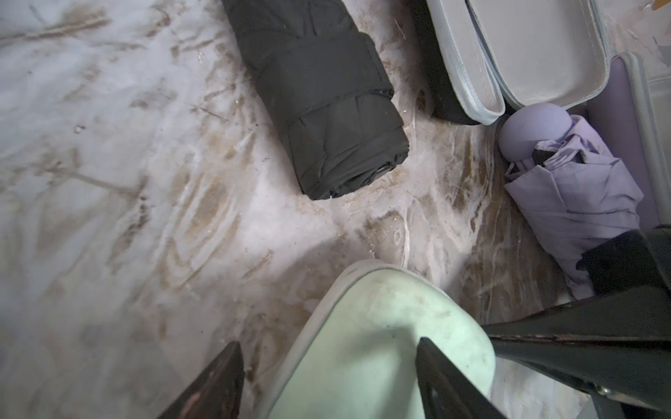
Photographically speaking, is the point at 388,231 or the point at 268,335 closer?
the point at 268,335

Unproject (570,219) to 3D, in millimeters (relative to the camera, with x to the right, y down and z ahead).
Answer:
(163, 1, 160)

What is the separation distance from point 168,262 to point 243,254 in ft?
0.10

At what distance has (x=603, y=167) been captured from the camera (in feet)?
0.49

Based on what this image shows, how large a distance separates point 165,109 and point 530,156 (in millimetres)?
234

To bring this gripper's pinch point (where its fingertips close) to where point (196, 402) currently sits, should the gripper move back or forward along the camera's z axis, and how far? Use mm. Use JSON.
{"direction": "back", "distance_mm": 32}

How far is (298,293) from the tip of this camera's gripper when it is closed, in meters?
0.04

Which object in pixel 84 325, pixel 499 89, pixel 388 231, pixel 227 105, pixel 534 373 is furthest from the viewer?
pixel 499 89

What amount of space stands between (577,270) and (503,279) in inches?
1.98

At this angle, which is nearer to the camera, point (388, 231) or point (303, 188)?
point (303, 188)

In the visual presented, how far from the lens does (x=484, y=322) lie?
0.16 m

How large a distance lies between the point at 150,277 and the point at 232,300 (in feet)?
0.12

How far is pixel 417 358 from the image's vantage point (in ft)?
0.31

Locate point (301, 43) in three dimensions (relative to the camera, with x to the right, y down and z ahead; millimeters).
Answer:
(-14, -75, 109)

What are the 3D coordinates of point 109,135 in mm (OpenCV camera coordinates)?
(-101, -35, 107)

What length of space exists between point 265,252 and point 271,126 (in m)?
0.07

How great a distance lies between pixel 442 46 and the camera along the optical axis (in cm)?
13.5

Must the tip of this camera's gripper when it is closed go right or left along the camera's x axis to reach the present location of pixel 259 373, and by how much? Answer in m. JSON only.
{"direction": "left", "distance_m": 0.034}

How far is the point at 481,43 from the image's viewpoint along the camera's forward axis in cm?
20.0

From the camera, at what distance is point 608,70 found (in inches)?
7.14

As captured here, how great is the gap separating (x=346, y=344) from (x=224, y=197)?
0.09 m

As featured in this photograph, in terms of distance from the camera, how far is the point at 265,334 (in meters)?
0.12

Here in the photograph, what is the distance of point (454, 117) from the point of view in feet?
0.54

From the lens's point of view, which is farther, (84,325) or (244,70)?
(244,70)

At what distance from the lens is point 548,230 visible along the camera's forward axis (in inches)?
6.80

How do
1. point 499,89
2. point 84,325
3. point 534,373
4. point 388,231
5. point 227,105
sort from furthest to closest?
point 499,89 → point 534,373 → point 388,231 → point 227,105 → point 84,325

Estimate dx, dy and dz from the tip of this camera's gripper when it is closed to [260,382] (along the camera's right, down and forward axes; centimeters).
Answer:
(-3.3, 2.2, 1.5)
